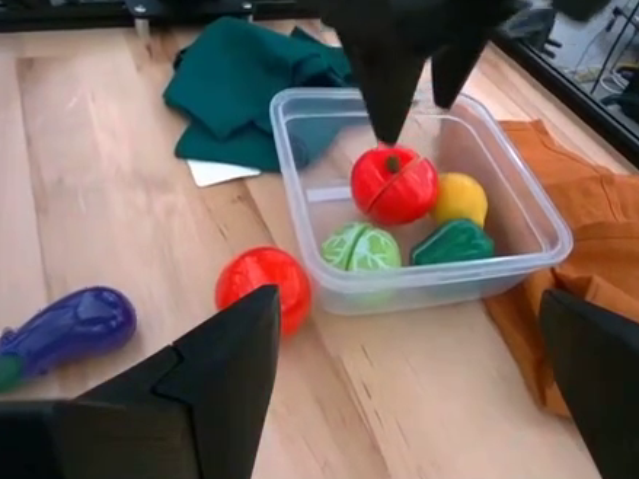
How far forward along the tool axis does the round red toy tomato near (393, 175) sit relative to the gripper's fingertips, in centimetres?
~21.0 cm
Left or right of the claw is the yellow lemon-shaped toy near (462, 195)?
right
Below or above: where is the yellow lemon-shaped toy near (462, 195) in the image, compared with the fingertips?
above
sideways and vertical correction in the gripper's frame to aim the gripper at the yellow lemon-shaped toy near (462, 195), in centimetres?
right by 5.9 cm, then down by 4.1 cm
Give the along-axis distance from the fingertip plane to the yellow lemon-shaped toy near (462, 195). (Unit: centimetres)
~23.0 cm
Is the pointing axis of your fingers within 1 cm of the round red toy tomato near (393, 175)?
no
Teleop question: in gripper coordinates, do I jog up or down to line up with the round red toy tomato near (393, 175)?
down
